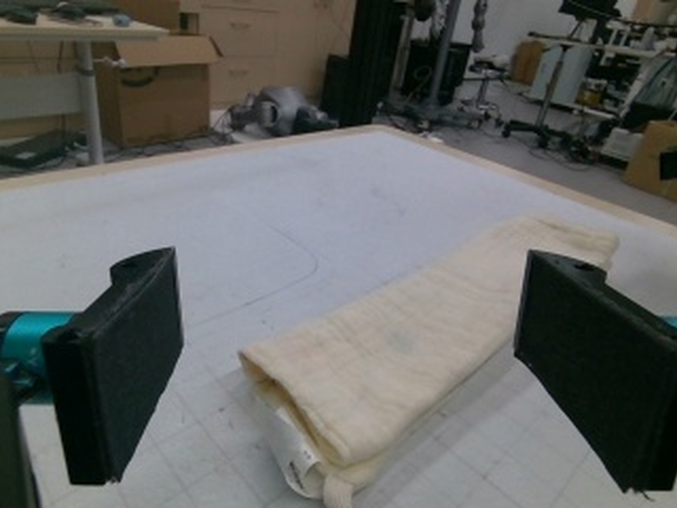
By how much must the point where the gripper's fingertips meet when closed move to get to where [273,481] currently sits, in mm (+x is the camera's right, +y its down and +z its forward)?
(-27, 82, 65)

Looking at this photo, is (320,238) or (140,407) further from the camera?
(320,238)

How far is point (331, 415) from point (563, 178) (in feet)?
10.153

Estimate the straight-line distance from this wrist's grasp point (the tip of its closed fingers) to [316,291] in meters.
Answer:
0.185

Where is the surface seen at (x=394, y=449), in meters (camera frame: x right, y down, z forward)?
(0.023, 0.083, 0.196)

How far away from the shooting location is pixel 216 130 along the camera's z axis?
266.7 cm

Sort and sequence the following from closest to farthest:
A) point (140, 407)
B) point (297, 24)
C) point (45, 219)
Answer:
point (140, 407)
point (45, 219)
point (297, 24)

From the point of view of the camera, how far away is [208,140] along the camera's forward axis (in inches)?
99.58

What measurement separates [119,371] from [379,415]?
0.144m

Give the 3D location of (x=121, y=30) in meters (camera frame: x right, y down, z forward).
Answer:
(-0.661, -0.680, 1.344)

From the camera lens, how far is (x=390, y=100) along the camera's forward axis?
3.665m

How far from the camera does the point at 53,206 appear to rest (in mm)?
341

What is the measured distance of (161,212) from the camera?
0.357 m

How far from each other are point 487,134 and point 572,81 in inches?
38.26

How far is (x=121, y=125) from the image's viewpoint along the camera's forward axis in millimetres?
2203

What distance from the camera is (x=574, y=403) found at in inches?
3.39

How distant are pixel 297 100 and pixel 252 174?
2.372 m

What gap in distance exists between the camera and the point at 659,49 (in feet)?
11.127

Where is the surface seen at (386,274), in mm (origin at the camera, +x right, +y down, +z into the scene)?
(33, 14, 328)

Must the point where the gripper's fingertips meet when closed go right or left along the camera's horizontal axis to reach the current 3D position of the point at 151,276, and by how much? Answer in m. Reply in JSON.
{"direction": "left", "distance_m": 0.037}

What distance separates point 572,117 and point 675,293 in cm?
400.7

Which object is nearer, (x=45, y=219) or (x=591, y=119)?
(x=45, y=219)

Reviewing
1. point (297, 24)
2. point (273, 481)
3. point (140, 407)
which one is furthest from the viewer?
point (297, 24)

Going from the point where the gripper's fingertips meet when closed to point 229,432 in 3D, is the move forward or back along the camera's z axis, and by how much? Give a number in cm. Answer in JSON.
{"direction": "forward", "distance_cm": 8.1}

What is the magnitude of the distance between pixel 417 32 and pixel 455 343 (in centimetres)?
436.5

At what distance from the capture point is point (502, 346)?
0.808 ft

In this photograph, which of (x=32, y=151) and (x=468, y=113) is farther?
(x=468, y=113)
